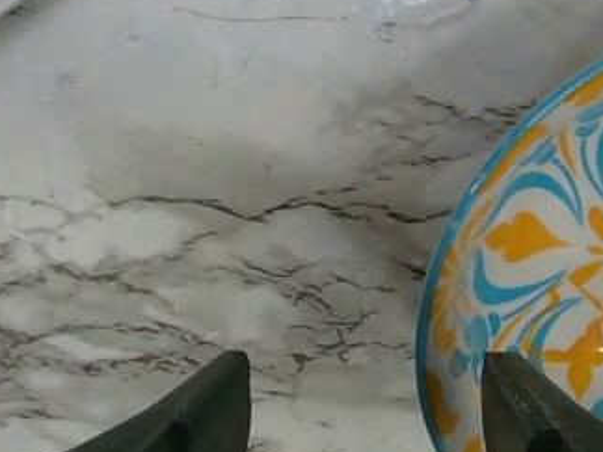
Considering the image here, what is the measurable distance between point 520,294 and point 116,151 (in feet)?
0.342

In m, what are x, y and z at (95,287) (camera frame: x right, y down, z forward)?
(-0.051, 0.016, 0.191)

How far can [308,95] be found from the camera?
0.580ft

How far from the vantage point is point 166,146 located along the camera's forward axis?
180 mm

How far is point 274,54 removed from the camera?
17.4 cm

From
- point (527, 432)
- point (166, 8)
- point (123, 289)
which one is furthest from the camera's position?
point (123, 289)

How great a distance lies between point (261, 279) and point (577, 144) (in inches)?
3.36

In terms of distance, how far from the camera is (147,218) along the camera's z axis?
18.6 cm

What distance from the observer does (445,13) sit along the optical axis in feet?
0.561

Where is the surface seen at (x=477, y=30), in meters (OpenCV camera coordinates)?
(0.042, -0.046, 0.172)

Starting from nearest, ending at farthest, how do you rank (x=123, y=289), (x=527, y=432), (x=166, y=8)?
1. (x=527, y=432)
2. (x=166, y=8)
3. (x=123, y=289)

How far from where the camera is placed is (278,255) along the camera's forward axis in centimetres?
18.9

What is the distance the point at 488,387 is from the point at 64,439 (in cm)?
12.6

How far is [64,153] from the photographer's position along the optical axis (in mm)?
181

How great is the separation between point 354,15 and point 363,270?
0.063m

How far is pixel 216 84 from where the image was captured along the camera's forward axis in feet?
0.577

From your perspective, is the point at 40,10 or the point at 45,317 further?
the point at 45,317

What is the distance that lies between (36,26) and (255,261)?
2.84 inches

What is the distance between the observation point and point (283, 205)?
18.5 centimetres

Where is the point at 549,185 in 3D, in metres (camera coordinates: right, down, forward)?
(0.060, -0.010, 0.171)

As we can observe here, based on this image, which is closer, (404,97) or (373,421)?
(404,97)

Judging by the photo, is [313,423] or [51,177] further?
[313,423]
